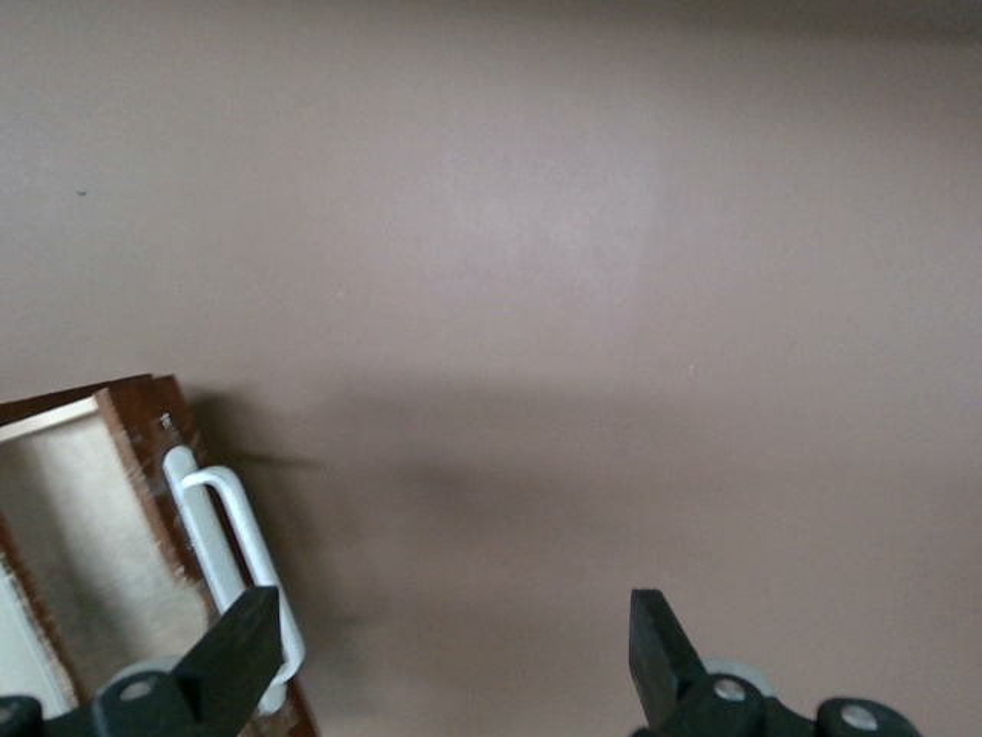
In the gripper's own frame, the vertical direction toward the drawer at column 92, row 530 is down.
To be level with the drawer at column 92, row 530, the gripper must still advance 28 centimeters.
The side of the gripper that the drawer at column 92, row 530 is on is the left.
